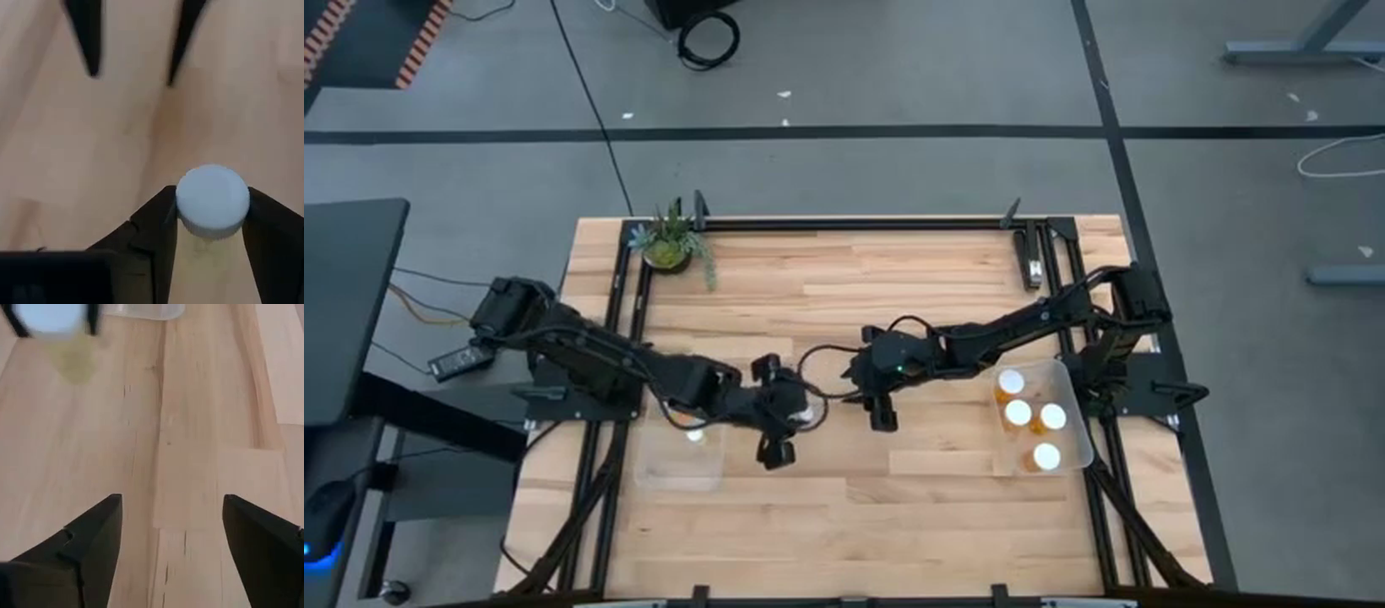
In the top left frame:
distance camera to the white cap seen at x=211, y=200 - 10 cm
